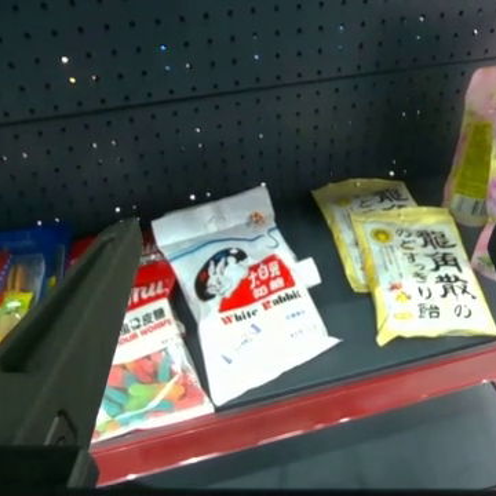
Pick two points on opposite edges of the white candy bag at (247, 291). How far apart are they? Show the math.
Real span ≈ 14.5 cm
Edges: (192, 311), (314, 268)
Apparent span = √((314 − 192)² + (311 − 268)²) = 129 px
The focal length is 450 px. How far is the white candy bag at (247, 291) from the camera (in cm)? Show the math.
Distance from the camera = focal length × real span ÷ apparent span = 450 × 14.5 ÷ 129 = 50.6 cm
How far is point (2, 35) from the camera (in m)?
0.434
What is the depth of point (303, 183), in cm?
64.2
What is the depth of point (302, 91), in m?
0.554
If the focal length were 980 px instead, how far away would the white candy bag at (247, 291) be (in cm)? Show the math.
Distance from the camera = focal length × real span ÷ apparent span = 980 × 14.5 ÷ 129 = 110.2 cm
